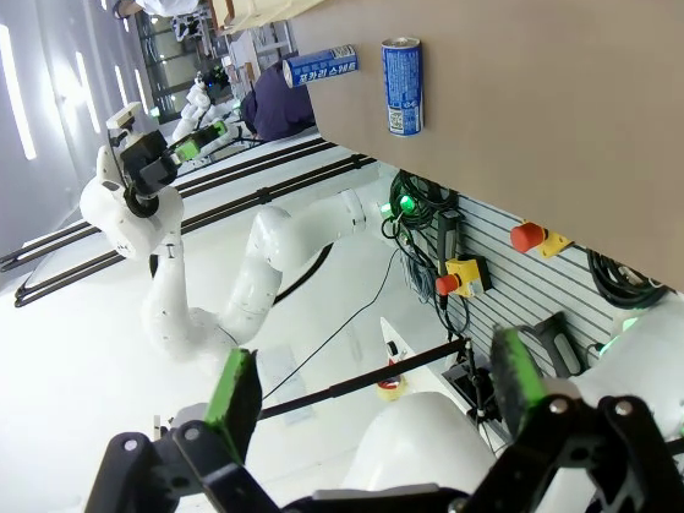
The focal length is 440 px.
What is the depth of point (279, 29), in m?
4.163
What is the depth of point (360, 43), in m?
0.743
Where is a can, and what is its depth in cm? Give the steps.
Position in the image: (403, 72)
Opposite edges: (386, 87), (422, 85)
Size in the image = sqrt((422 - 386)^2 + (87 - 85)^2) = 36 px
Real size ≈ 4.9 cm
Distance from the camera = focal length * real size / size in the image = 440 * 4.9 / 36 = 59.9 cm
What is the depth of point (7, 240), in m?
2.178
